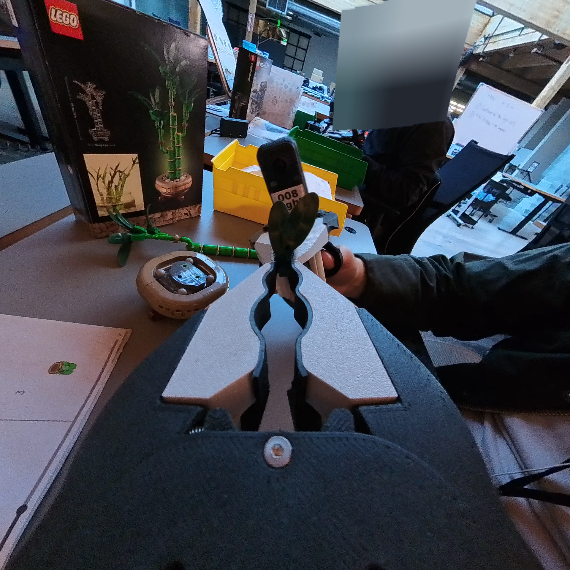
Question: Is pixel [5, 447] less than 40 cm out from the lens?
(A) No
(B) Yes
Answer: B

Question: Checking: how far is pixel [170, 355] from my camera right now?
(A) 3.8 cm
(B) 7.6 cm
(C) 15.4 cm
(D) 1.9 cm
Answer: B

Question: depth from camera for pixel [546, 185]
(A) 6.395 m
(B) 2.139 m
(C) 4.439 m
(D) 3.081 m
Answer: C

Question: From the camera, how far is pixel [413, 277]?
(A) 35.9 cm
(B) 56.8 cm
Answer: A

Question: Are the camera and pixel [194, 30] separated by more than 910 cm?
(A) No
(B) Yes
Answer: A

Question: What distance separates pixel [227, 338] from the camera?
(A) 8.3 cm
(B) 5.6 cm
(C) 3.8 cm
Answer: A

